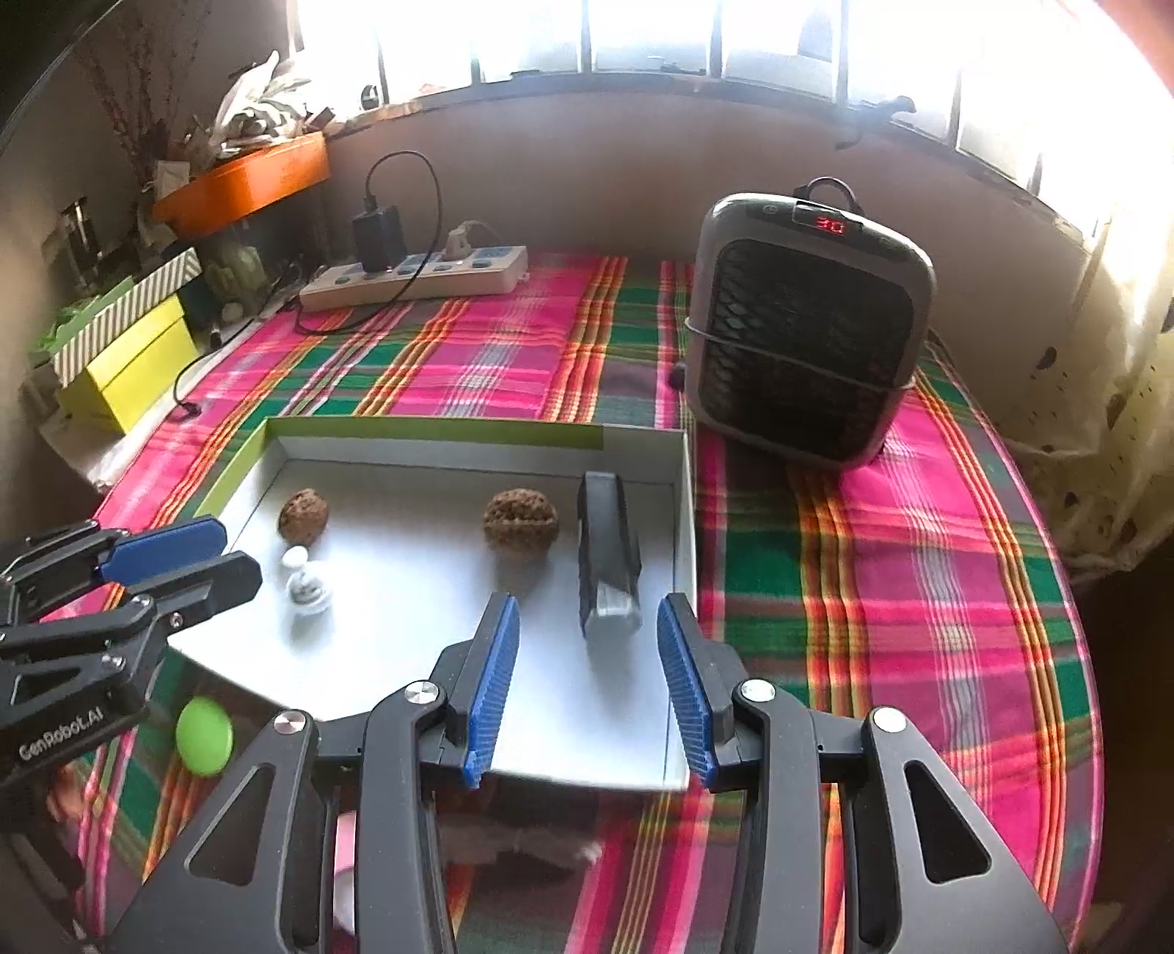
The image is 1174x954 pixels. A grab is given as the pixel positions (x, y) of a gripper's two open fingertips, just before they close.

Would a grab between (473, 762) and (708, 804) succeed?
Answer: Yes

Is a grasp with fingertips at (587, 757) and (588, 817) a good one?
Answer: Yes

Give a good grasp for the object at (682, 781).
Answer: [[587, 823], [591, 751]]

